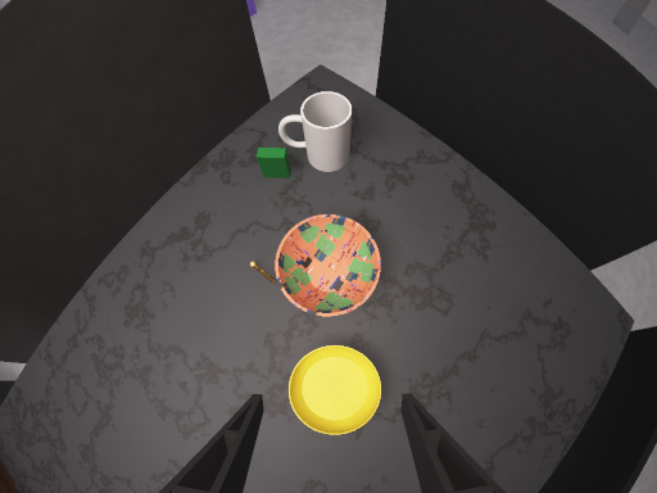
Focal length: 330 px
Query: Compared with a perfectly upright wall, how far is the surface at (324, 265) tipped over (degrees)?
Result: 90°.
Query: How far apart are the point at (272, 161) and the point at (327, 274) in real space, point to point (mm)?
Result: 174 mm.
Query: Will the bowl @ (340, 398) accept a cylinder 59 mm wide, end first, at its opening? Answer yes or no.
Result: Yes.
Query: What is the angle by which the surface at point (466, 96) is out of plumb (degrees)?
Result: 0°.
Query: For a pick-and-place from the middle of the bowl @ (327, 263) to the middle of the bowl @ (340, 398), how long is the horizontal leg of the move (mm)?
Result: 155 mm.
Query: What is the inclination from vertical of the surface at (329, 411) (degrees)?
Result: 90°.
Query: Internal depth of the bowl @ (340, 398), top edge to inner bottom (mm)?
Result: 21 mm.
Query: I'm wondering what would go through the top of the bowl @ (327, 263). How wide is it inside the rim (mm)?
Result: 122 mm.
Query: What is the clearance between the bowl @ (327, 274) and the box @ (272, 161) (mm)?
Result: 92 mm.
